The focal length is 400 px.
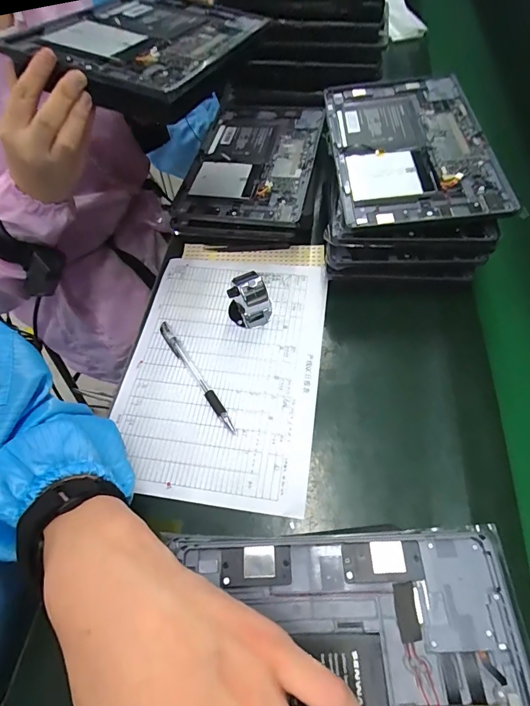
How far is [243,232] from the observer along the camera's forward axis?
1.648 feet

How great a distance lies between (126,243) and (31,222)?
210 millimetres

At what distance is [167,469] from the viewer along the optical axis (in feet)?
1.269

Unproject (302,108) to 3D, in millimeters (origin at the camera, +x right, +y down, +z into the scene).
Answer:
(57, -366, 594)

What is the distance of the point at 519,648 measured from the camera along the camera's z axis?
0.615 feet

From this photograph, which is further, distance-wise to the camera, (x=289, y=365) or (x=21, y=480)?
(x=289, y=365)

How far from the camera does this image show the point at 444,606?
199 millimetres

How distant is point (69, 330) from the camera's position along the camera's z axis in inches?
26.52

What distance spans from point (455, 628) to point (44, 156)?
1.537 feet

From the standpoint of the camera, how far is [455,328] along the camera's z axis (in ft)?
1.400

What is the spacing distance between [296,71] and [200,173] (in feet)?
0.902

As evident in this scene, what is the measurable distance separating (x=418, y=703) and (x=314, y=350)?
0.308 meters

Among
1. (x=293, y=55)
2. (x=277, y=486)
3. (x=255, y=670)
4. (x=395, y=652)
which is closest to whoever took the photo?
(x=255, y=670)

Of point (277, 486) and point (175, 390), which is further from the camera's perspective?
point (175, 390)

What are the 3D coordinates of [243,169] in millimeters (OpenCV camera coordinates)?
(-29, -249, 541)

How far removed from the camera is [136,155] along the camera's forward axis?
0.632m

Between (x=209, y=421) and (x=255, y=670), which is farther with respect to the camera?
(x=209, y=421)

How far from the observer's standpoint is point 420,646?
0.194 meters

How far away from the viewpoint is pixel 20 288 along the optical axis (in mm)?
499

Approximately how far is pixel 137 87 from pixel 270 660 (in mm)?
410

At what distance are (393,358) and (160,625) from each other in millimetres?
327

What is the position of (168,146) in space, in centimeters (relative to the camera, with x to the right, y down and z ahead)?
(-24.6, -52.6, 101.3)

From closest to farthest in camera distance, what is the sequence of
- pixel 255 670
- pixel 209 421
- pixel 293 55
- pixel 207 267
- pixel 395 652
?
pixel 255 670 < pixel 395 652 < pixel 209 421 < pixel 207 267 < pixel 293 55
